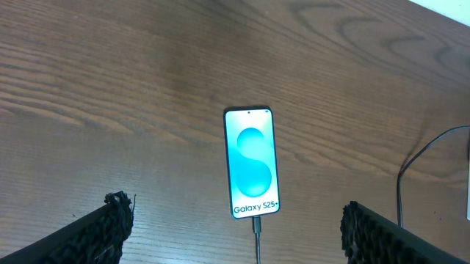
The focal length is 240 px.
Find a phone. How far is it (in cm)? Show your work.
Location: (248, 120)
Endpoints: (247, 106), (256, 214)
Apparent size = √((256 − 247)² + (214 − 106)²) = 108 px
Physical size ≈ 16.1 cm
Distance = focal length × physical size ÷ apparent size = 240 × 16.1 ÷ 108 = 35.8 cm
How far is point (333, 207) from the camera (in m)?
0.40
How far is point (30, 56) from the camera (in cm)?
28.9
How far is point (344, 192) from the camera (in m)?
0.41
